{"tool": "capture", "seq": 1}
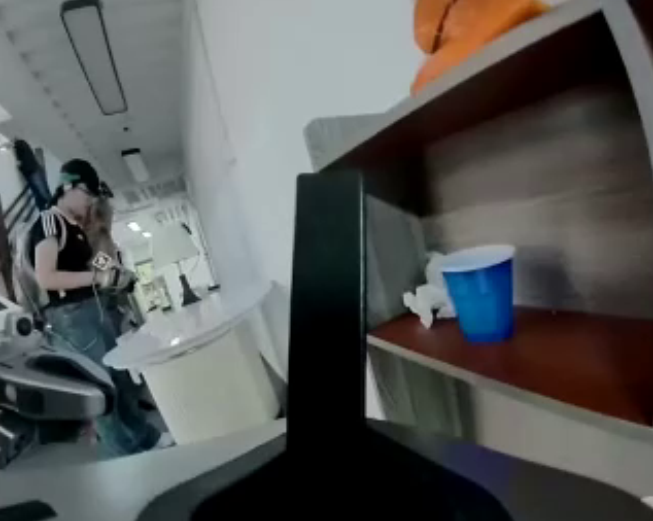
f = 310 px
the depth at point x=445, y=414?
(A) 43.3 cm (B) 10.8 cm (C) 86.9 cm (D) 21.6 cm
(A)

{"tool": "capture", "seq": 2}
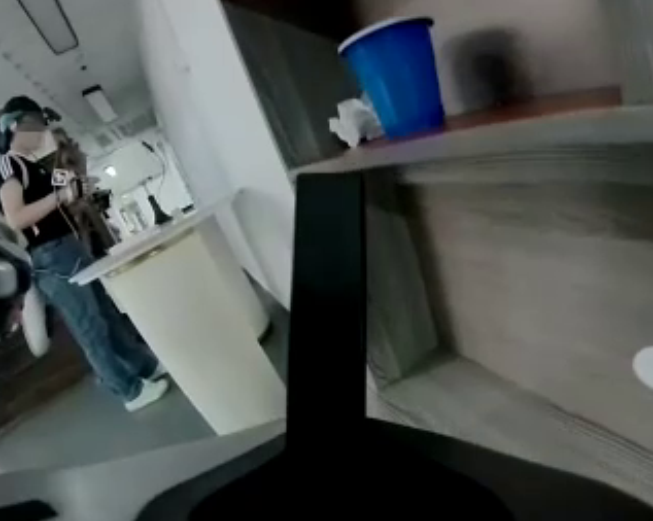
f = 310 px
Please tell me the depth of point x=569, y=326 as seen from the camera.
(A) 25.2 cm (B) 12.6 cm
(A)

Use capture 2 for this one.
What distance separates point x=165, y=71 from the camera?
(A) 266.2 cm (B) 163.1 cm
(B)

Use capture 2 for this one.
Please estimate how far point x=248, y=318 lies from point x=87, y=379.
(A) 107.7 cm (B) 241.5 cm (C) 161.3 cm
(C)

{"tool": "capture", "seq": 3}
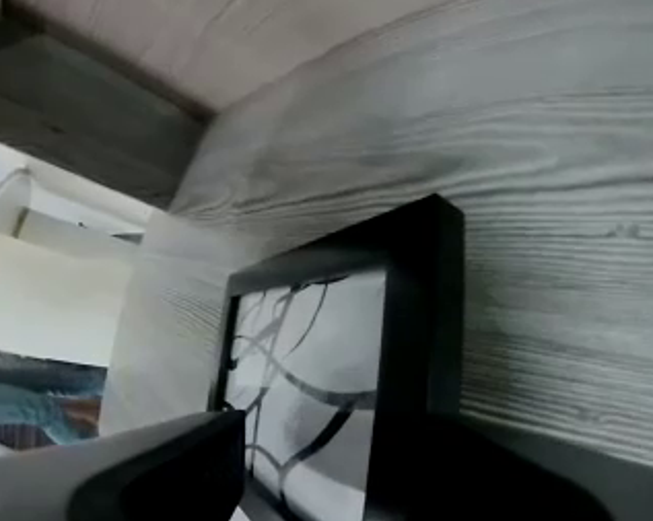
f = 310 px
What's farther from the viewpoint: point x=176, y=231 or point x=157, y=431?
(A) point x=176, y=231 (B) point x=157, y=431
(A)

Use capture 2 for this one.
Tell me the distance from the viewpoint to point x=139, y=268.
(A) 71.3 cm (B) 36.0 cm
(A)

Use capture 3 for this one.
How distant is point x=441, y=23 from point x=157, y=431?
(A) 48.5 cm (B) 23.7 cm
(B)

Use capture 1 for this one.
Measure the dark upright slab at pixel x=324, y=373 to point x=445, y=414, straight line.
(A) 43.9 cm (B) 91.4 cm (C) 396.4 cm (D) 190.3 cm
(A)

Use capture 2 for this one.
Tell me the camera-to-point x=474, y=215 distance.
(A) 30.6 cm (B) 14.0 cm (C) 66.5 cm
(A)

